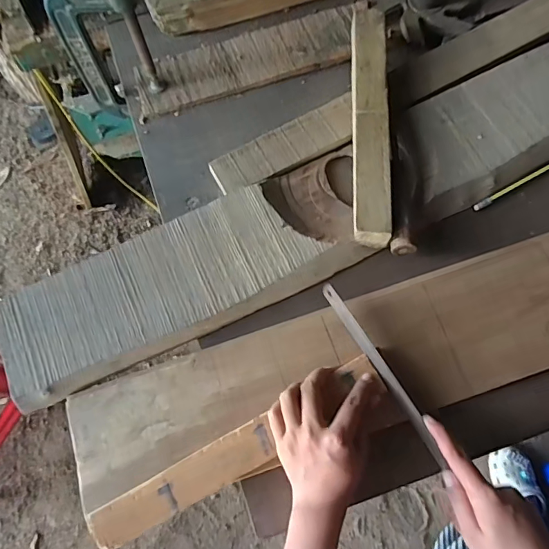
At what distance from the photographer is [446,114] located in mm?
542

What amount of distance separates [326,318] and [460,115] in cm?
30.0

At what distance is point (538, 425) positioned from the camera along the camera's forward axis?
42.5cm

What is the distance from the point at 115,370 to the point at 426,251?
36.1cm

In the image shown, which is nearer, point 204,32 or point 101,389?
point 101,389

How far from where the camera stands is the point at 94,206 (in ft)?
4.891

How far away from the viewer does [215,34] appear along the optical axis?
0.654m

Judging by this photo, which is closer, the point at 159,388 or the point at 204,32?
the point at 159,388

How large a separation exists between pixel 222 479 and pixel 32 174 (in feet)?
4.886

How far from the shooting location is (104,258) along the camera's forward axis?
49.1cm

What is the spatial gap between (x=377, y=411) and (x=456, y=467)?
80 millimetres

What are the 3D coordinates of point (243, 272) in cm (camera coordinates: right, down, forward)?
(-3.4, 0.0, 47.8)

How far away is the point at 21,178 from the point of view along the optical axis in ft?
5.058

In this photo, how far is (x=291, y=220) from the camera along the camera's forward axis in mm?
509

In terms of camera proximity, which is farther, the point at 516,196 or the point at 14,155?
the point at 14,155

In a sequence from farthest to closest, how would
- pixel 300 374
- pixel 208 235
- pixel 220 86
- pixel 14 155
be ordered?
pixel 14 155, pixel 220 86, pixel 208 235, pixel 300 374

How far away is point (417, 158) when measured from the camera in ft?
1.735

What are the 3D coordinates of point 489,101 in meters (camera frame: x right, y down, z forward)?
(0.259, -0.206, 0.544)

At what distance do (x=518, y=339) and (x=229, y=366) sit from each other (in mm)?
299

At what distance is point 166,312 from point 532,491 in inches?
41.52

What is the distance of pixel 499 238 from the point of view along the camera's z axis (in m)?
0.498

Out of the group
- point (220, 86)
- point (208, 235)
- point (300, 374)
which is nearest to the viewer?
point (300, 374)

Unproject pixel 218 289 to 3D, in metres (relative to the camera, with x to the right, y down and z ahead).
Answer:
(-0.060, 0.018, 0.473)
